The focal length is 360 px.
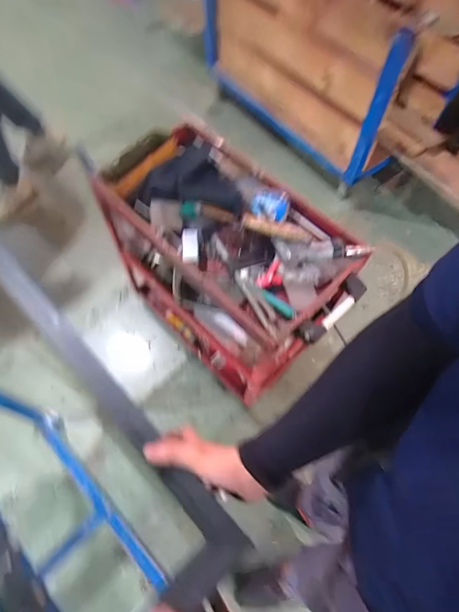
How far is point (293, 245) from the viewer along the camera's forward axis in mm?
777

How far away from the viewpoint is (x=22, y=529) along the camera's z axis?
3.688 ft

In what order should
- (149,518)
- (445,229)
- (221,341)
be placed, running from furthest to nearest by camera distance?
(445,229), (149,518), (221,341)

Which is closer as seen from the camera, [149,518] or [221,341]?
[221,341]

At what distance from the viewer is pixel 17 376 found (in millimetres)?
1417

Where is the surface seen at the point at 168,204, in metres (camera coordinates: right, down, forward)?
(-0.149, -0.246, 0.870)

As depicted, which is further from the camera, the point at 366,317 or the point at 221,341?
the point at 366,317

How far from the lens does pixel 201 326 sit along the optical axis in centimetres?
110.0

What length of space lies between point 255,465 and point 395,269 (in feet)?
4.772

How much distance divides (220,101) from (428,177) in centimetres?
149.5

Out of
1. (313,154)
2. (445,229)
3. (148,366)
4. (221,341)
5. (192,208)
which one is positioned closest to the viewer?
(192,208)

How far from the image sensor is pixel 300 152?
2.108m

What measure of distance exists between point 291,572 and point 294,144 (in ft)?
6.585

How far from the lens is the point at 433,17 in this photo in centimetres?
187.4

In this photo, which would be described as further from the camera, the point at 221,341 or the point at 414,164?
the point at 414,164

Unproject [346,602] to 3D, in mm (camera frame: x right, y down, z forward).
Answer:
(169, 427, 513)

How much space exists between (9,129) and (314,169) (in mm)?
1734

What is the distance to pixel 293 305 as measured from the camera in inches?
32.21

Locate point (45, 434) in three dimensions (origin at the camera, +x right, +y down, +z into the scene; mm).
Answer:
(-581, 405, 1126)

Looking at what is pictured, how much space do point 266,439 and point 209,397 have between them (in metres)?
1.047

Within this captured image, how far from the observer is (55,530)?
1155 millimetres

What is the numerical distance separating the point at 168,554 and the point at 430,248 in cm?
179.8

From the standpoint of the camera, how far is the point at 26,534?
1120 millimetres
